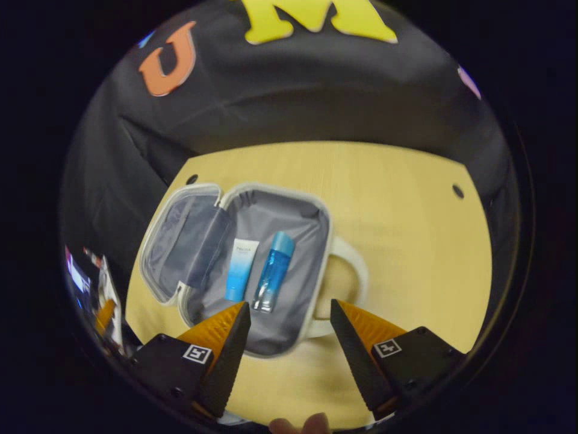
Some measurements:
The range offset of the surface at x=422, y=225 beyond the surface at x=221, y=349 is 25.4 cm.
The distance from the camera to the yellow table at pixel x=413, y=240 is 31.6 cm.
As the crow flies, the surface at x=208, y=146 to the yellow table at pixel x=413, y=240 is 66.2 cm.
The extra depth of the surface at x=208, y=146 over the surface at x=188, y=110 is 13.9 cm.
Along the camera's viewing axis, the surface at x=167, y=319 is 31.3 cm out.
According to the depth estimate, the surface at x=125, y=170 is 53.9 cm from the camera.
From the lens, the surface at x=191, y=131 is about 53.0 cm away.
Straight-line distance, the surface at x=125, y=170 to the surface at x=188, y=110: 36.2 cm.
